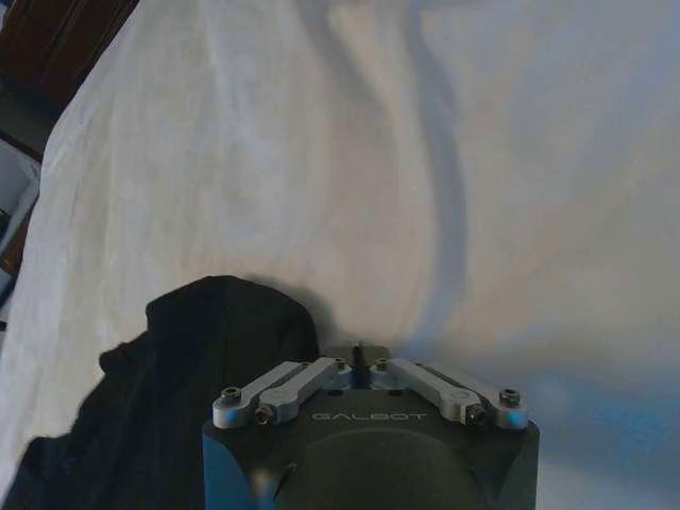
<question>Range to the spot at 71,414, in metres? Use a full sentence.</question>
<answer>The spot at 71,414 lies at roughly 0.443 metres from the camera.</answer>
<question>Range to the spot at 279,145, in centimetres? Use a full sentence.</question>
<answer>The spot at 279,145 is at a depth of 34.1 centimetres.</answer>
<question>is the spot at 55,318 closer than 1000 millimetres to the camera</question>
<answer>yes</answer>
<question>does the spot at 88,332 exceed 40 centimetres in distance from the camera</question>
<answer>yes</answer>
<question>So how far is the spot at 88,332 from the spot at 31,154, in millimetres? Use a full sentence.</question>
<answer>The distance from the spot at 88,332 to the spot at 31,154 is 2531 millimetres.</answer>
